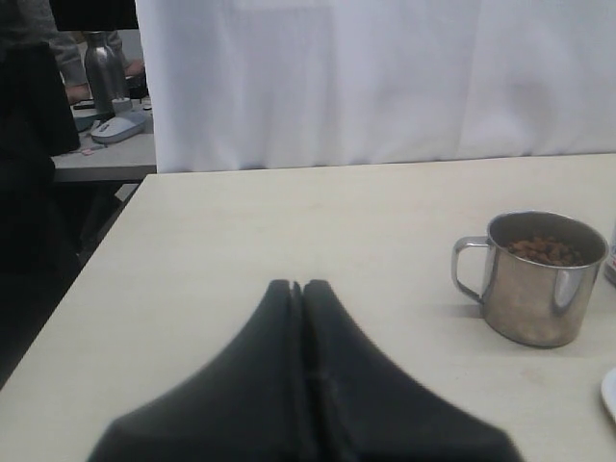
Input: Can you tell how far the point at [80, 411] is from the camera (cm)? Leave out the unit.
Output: 34.3
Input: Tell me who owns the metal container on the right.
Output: The photo doesn't show who owns it.
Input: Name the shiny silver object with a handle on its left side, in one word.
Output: Mug
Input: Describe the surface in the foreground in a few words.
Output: A pale, light wood tabletop.
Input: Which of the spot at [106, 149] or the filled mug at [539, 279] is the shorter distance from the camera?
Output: filled mug
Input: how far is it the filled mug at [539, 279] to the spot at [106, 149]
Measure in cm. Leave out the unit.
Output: 76.3
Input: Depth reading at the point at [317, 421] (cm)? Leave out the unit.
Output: 7.6
